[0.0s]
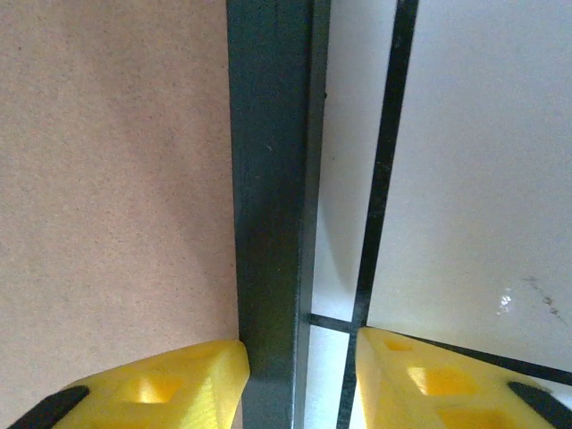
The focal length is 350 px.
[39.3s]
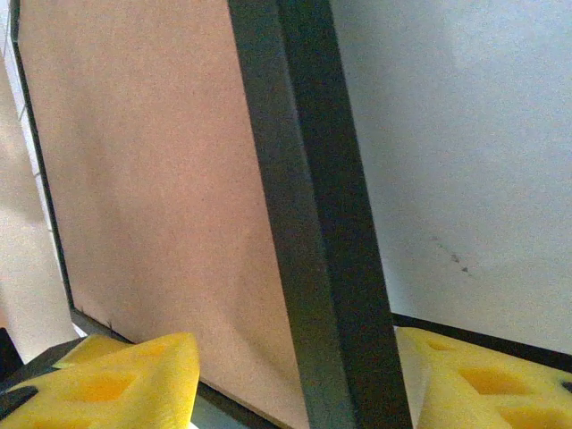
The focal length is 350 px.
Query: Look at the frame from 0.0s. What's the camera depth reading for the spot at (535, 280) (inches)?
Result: 2.9 in
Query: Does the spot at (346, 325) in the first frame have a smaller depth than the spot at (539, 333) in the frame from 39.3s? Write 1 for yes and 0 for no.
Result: 0
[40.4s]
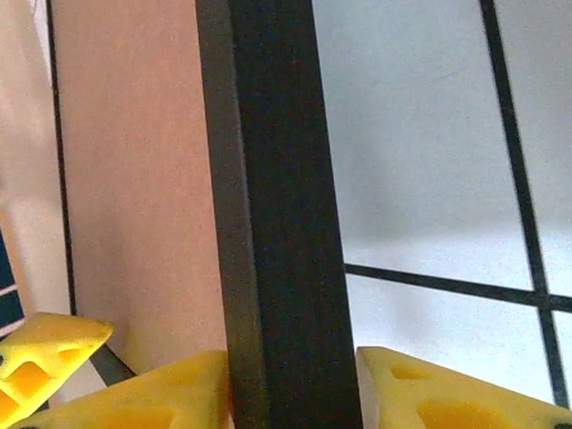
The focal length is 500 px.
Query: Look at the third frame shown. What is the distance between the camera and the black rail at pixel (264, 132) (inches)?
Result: 2.8 in
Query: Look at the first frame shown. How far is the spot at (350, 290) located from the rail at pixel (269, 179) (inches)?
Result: 1.5 in
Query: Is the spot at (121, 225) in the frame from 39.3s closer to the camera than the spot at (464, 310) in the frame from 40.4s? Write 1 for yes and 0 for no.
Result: 0
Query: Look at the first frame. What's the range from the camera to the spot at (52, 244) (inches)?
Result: 4.6 in
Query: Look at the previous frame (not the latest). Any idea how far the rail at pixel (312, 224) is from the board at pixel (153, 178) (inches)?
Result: 5.0 in
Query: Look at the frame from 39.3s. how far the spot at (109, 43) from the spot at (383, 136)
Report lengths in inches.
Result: 6.8 in
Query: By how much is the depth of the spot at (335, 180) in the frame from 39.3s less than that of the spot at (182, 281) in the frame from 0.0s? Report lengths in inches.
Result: 1.1 in
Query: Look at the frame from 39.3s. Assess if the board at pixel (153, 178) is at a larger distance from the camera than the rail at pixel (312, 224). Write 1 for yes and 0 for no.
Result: 1
